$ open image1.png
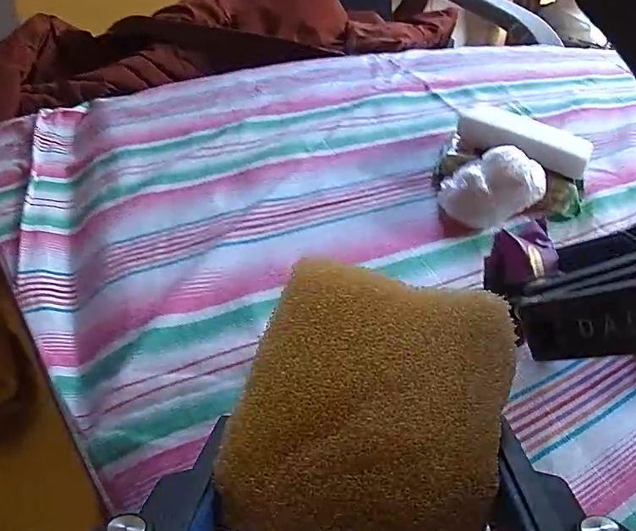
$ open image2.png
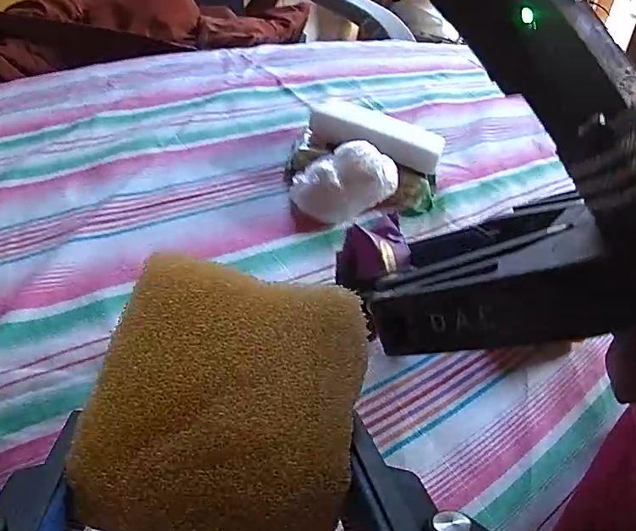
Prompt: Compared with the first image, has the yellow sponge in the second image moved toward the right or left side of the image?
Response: left

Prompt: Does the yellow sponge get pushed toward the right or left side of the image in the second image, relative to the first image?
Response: left

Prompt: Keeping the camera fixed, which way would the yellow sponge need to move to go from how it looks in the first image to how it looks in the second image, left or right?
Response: left

